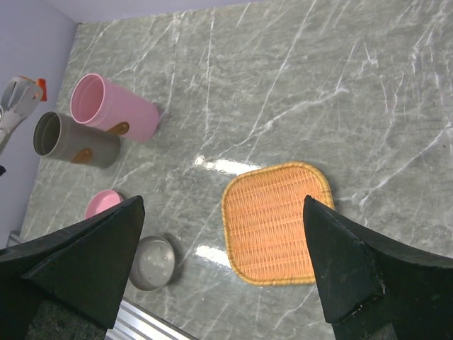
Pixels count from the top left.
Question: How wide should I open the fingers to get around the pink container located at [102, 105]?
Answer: Something like 9.5 cm.

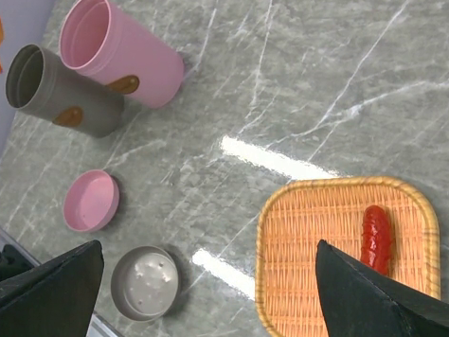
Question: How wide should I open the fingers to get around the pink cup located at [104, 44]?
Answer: Something like 9.7 cm.

